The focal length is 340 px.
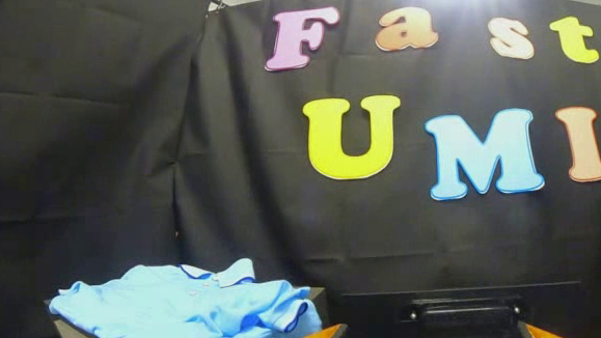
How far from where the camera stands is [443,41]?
1.093 meters

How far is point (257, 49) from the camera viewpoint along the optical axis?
4.272ft

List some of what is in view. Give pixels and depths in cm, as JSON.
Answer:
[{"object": "raised black lid", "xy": [464, 325], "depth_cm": 38.5}, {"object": "crumpled light-blue cloth polo shirt", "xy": [190, 315], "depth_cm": 36.5}]

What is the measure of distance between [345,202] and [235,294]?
716mm

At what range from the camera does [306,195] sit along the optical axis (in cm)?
112.5

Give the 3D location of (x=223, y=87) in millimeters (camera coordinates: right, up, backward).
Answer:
(-319, 350, -1269)

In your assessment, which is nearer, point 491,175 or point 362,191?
point 491,175

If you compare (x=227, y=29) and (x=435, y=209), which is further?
(x=227, y=29)

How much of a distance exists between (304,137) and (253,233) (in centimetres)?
40.7

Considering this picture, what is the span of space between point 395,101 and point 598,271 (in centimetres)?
96.5

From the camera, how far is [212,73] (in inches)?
50.54

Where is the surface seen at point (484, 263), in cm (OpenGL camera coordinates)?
(53.4, -33.1, -87.0)

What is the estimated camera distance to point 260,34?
1.327 meters

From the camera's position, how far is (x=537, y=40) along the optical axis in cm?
96.6

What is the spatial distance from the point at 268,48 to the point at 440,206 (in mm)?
961

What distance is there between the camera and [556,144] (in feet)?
2.801

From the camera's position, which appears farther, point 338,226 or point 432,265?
point 338,226

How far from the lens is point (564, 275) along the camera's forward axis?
76.3 cm
